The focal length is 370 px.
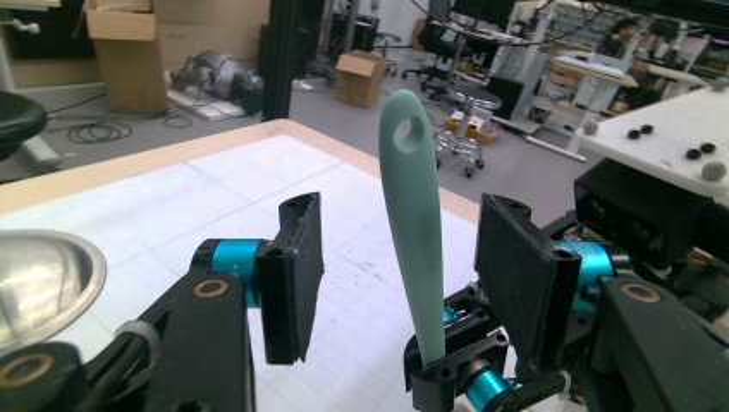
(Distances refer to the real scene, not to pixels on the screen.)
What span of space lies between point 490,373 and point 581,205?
8.2 centimetres

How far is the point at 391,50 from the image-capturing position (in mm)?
3935

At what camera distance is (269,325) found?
7.7cm

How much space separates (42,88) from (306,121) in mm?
1469

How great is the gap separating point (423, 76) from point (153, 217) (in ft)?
12.541

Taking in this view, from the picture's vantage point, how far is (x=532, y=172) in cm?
255.9

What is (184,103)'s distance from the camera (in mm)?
2267

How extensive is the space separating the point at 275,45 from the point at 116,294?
3.977ft

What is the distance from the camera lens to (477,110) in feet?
9.407

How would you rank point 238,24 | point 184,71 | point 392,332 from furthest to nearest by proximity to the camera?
point 238,24
point 184,71
point 392,332

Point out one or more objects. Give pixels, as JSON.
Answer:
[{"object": "handle", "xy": [411, 198]}]

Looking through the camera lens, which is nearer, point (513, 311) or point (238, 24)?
point (513, 311)

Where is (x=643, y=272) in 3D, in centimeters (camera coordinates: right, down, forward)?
(11.4, 2.7, 15.0)

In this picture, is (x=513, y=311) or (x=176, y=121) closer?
(x=513, y=311)

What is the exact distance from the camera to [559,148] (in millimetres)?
3048

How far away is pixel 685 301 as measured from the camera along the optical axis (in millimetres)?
147

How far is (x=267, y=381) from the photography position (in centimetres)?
26.7

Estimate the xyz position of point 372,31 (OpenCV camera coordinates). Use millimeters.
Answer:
(72, -1664, 3555)
